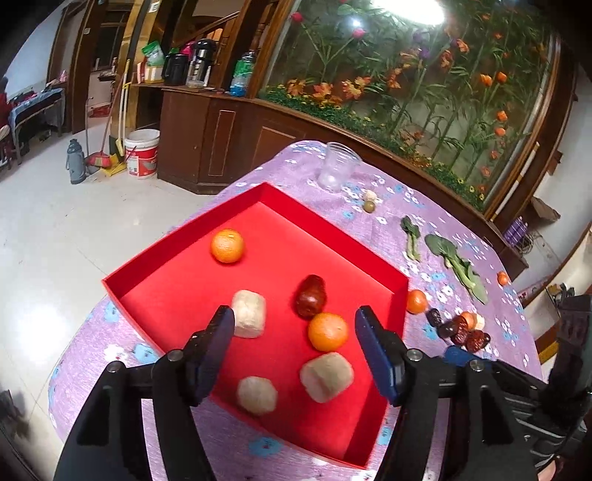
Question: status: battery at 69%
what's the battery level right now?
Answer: the battery is at 69%.

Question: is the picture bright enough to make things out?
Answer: yes, the room is well lit and most things are easy to see.

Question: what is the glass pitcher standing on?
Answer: the table with the floral cloth

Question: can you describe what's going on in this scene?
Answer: two black robot grippers are reaching over a table covered with a purple floral cloth. there's a big red tray holding a few round and lumpy food items, with more produce and some leafy greens lying to the right. behind it is a room with dark wood panelling, a large display of plants and flowers, and a pale shiny floor.

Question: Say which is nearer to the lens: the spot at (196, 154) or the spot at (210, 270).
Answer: spot at (210, 270)

